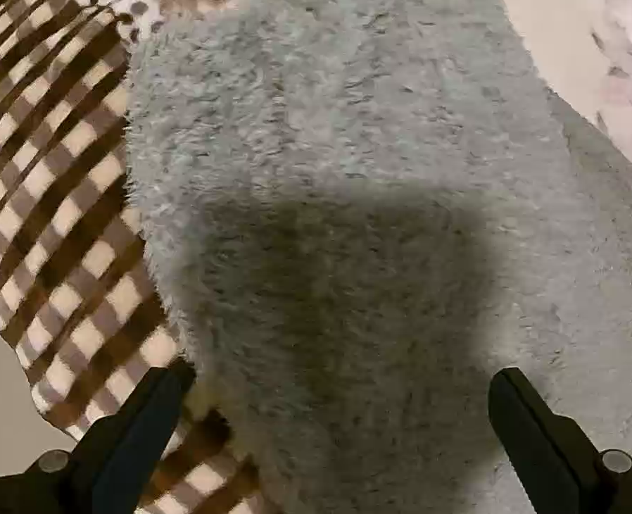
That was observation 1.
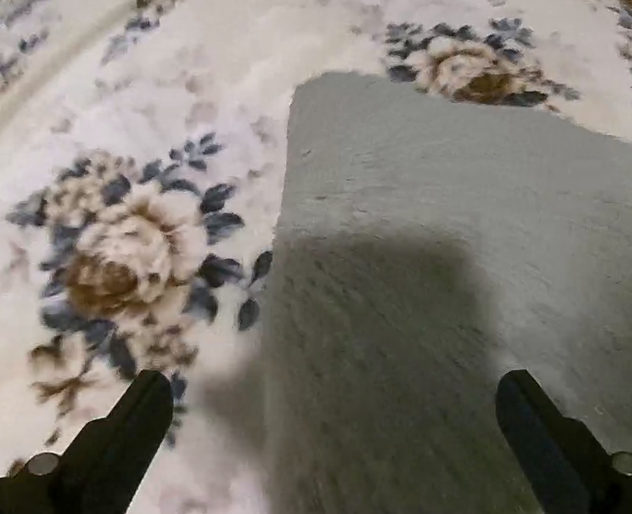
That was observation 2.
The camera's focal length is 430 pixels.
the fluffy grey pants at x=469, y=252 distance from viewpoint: 29.7 cm
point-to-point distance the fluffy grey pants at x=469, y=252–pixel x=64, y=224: 31.7 cm
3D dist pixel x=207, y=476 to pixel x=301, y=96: 31.2 cm
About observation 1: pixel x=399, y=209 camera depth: 15.6 cm
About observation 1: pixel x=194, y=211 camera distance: 16.0 cm
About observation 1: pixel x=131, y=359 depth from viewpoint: 19.6 cm
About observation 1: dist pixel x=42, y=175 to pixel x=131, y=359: 11.9 cm
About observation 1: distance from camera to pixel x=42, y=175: 21.1 cm
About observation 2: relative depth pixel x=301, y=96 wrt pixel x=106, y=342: 10.0 cm
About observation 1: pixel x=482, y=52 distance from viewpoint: 15.0 cm
